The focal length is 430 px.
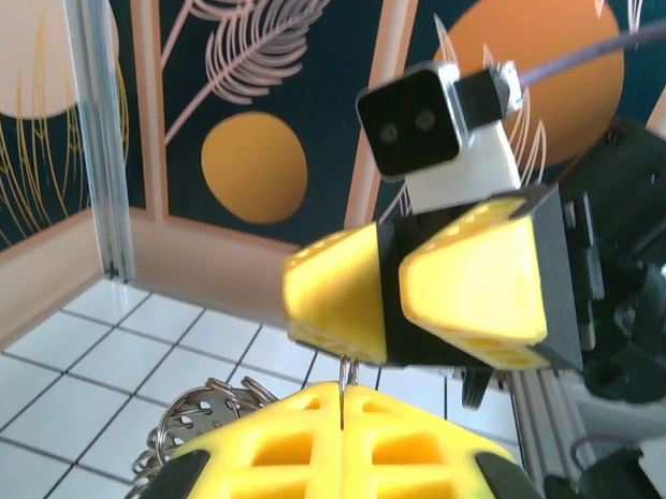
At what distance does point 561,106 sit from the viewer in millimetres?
533

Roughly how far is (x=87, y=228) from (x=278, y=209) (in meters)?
0.336

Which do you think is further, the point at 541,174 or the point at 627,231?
the point at 541,174

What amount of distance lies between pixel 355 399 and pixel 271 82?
590 mm

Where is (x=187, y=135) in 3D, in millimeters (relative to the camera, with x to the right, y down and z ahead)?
(-229, -179, 667)

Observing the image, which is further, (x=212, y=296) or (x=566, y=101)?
(x=212, y=296)

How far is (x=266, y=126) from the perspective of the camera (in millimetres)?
632

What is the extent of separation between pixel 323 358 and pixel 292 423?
0.590 metres

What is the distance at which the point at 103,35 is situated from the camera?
608mm

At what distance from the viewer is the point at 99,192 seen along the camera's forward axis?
71.5cm

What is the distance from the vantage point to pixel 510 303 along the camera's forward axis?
0.106m

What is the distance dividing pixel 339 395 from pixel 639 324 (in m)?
0.216

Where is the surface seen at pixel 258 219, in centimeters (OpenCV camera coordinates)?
(-12.4, -5.0, 70.9)

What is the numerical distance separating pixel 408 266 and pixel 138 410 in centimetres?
52.7

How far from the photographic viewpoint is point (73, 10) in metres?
0.581

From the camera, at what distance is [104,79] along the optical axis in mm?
636

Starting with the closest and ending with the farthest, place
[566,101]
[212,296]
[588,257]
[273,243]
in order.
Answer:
[588,257]
[566,101]
[273,243]
[212,296]

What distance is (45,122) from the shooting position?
1.934ft

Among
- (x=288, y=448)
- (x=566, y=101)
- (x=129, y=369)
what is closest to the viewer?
(x=288, y=448)

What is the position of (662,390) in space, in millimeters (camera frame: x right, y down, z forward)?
(181, 77, 231)

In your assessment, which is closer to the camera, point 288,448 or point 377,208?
point 288,448

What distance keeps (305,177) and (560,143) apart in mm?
356

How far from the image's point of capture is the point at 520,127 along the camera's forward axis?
55.4 cm
